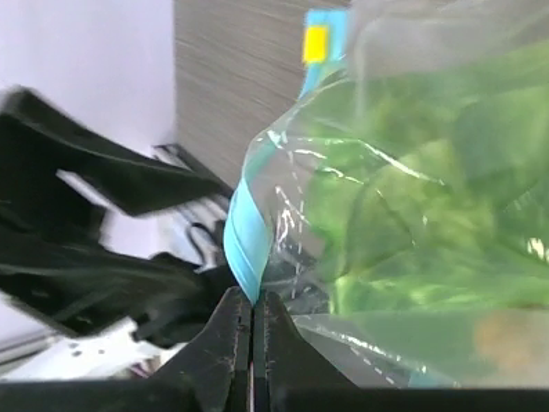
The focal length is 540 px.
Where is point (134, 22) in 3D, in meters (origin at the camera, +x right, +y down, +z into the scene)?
(-0.184, -0.241, 0.719)

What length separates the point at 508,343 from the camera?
0.816ft

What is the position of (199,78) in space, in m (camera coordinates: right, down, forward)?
(-0.087, -0.149, 0.639)

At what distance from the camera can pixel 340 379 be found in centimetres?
8.2

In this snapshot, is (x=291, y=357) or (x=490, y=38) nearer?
(x=291, y=357)

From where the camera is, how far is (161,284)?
266 millimetres

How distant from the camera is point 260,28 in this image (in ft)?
1.67

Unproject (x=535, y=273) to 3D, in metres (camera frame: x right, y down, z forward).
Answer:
(0.116, 0.030, 0.240)

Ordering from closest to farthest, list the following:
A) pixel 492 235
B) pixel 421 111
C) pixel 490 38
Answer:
pixel 492 235
pixel 421 111
pixel 490 38

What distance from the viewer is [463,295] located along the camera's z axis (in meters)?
0.26

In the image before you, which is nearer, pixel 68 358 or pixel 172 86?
pixel 68 358

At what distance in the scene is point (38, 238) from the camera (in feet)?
0.84

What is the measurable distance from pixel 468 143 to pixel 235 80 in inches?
13.90

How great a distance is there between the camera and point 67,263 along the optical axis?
0.830 feet

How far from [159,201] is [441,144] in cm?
15.9

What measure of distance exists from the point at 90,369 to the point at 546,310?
16.14 inches

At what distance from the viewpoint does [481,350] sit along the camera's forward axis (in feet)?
0.84

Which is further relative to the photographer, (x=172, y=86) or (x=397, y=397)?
(x=172, y=86)

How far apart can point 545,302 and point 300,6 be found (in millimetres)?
314

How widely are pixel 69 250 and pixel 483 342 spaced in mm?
203

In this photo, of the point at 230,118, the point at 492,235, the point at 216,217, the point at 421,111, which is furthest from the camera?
the point at 216,217

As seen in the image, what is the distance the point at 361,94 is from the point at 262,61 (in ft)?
0.81

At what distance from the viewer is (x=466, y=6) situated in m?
0.32
